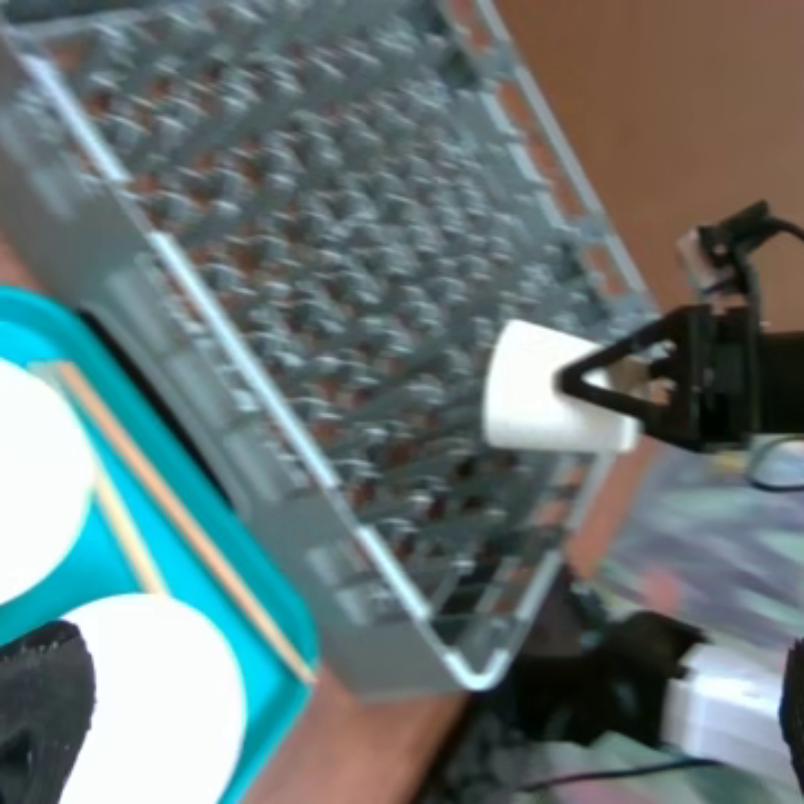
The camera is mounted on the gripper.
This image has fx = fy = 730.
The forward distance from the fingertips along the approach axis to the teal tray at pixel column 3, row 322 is thirty centimetres.
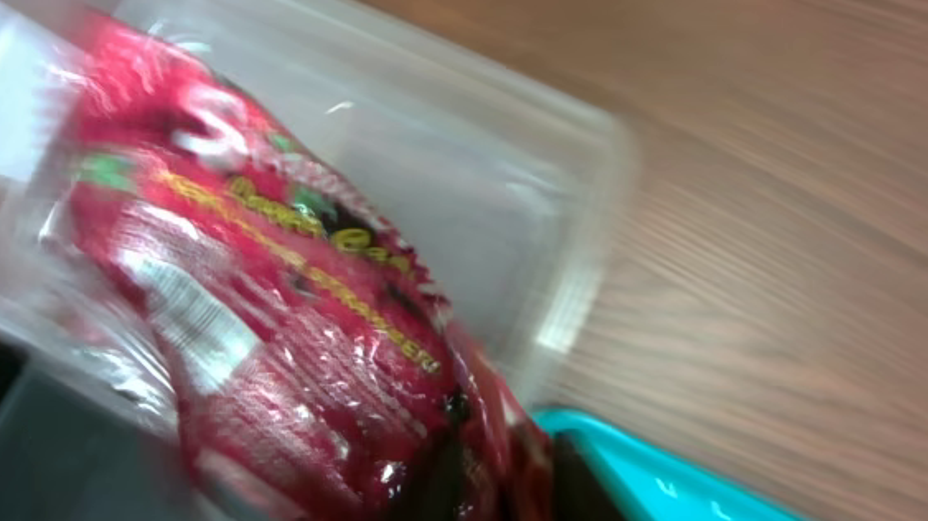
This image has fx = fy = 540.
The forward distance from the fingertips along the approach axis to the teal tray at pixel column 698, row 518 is fourteen centimetres.
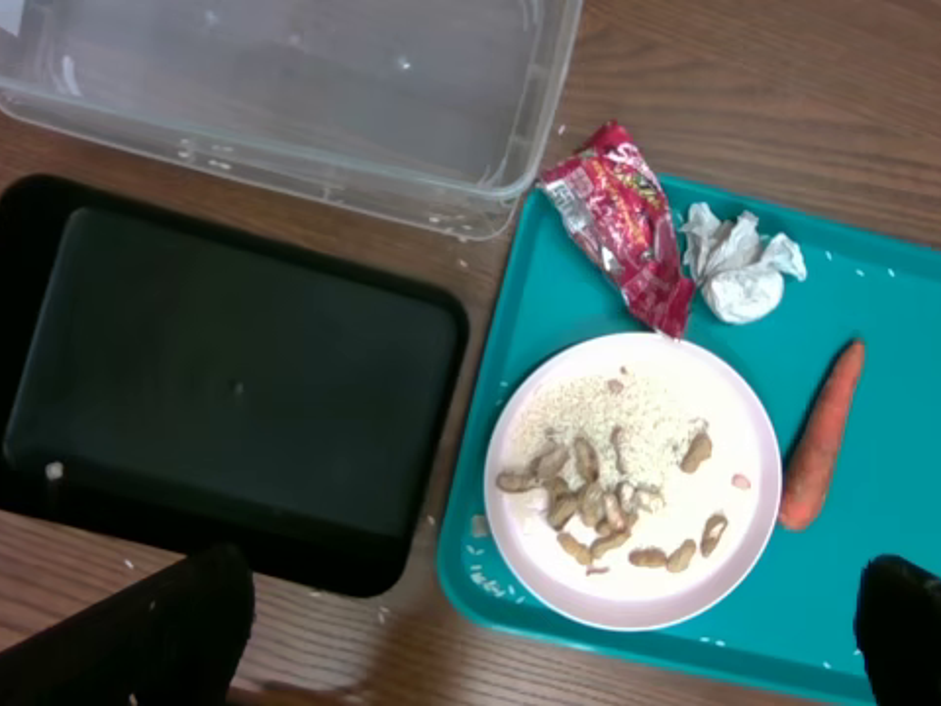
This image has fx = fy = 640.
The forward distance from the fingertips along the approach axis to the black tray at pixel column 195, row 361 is twenty-eight centimetres.
